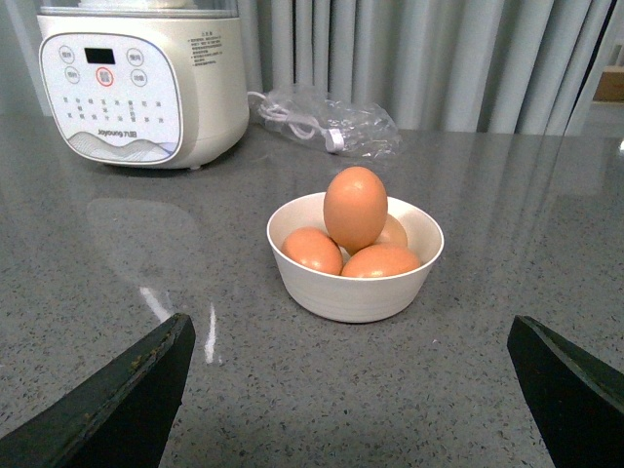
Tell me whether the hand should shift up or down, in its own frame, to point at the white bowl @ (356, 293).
Down

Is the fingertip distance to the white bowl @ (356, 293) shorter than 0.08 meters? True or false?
False

